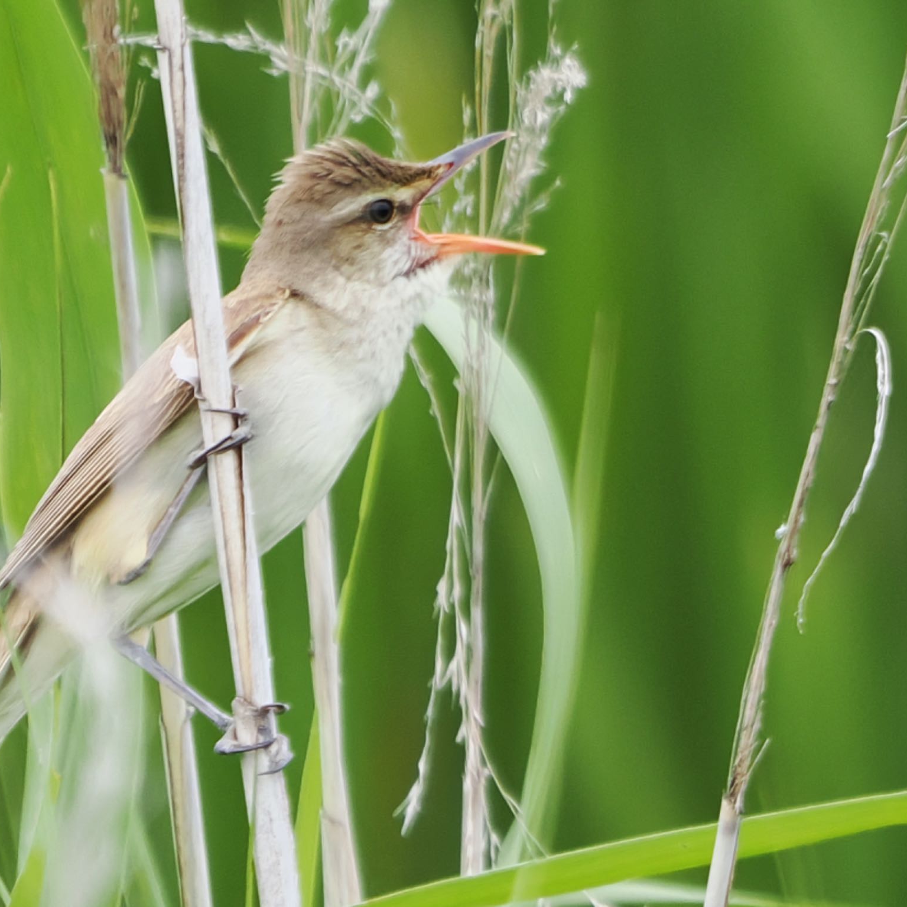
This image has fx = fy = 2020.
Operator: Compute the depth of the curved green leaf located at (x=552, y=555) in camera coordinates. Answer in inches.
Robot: 15.6 in
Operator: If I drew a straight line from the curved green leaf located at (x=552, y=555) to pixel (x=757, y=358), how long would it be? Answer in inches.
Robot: 6.0 in
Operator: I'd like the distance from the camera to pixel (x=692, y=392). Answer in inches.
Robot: 20.7 in
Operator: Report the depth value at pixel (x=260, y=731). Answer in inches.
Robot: 15.3 in
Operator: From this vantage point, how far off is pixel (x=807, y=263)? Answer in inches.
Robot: 21.0 in
